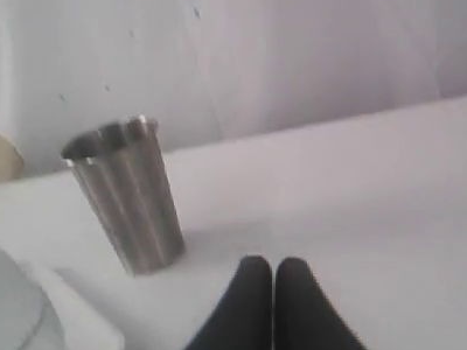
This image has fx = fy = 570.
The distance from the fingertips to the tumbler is 16.8 in.
